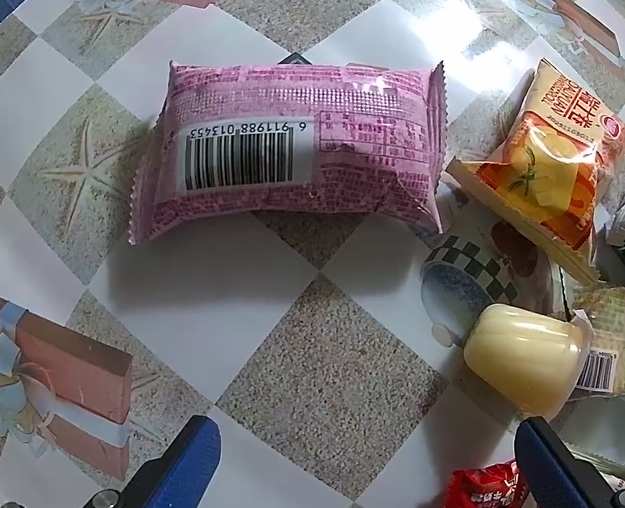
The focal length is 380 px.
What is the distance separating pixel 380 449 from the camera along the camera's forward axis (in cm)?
12.9

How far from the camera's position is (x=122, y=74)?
14.0cm

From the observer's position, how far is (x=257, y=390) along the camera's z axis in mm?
129

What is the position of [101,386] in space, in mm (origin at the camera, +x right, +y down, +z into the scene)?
(-82, 46, 123)

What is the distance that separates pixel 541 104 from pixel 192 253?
0.147 meters

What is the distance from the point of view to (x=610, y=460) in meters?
0.136

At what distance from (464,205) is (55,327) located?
0.557ft

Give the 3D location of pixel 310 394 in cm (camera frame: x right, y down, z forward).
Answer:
(-0.1, 5.0, 13.0)

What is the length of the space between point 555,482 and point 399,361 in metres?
0.075

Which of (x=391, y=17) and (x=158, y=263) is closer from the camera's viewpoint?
(x=158, y=263)

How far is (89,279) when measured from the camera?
0.128m

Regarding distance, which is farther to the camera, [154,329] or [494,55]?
[494,55]

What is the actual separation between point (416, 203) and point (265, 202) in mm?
47

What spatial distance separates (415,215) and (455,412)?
3.10 inches

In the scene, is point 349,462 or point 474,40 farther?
point 474,40

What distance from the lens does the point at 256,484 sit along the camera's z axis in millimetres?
123

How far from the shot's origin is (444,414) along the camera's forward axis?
0.133 meters

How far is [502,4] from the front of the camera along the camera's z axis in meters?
0.164

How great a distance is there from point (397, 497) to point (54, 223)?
0.177 metres

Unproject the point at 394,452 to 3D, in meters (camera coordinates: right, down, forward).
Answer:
(0.030, 0.075, 0.129)

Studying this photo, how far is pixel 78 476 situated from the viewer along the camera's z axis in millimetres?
115
